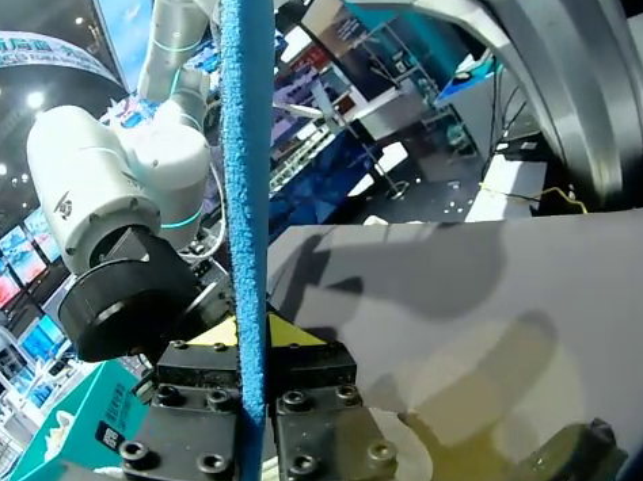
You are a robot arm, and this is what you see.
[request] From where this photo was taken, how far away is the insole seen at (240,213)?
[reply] It's 0.06 m away.
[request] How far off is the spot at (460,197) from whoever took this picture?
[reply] It's about 1.76 m away.
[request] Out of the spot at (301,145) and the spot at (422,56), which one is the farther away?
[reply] I think the spot at (301,145).
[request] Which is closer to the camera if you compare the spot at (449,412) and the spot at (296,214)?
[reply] The spot at (449,412) is closest.
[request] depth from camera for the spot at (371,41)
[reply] Roughly 1.84 m from the viewpoint.
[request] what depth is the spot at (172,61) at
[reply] The depth is 0.38 m.
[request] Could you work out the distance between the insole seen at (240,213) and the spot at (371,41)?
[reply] About 2.40 m, straight-line.
